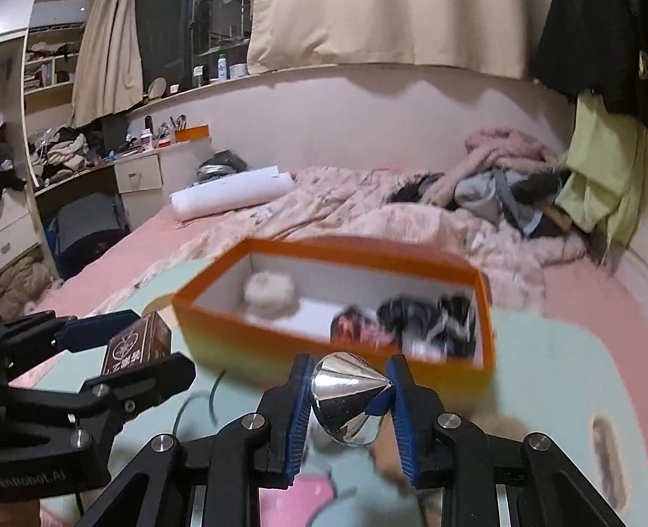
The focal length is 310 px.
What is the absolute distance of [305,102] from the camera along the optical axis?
4.340 ft

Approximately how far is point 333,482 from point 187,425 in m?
0.115

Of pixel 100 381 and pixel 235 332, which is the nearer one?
pixel 100 381

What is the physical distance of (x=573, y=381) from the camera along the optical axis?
19.6cm

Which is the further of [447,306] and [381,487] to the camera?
[447,306]

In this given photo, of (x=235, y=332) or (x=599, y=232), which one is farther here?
(x=599, y=232)

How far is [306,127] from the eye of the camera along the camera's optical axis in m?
1.376

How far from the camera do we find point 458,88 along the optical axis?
3.550 ft

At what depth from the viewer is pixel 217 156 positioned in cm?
147.4

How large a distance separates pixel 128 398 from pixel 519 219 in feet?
3.189

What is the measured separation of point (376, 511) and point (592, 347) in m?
0.289

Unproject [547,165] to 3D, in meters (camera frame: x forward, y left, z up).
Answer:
(0.886, -0.834, 0.395)

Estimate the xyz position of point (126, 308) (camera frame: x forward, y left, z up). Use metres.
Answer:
(0.323, 0.251, -0.051)

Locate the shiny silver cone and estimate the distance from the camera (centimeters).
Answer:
(350, 398), 9.0 centimeters

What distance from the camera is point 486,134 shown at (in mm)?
1051

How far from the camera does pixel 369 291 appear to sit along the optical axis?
0.298 meters

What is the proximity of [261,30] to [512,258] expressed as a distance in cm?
152.7

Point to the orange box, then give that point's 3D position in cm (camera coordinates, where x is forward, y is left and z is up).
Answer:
[260,346], at (20.0, 4.4, -5.6)

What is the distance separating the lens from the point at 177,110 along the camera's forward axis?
1511 mm
